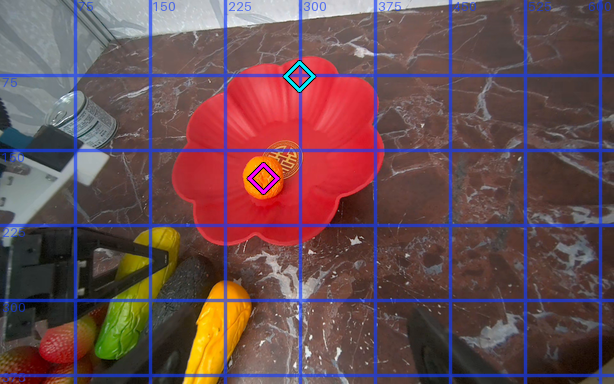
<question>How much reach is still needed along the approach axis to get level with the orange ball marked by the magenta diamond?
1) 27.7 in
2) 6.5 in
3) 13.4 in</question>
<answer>2</answer>
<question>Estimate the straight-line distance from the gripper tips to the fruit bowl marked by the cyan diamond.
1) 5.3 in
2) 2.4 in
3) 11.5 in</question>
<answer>3</answer>
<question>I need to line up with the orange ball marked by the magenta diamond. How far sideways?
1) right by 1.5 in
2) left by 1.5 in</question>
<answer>2</answer>
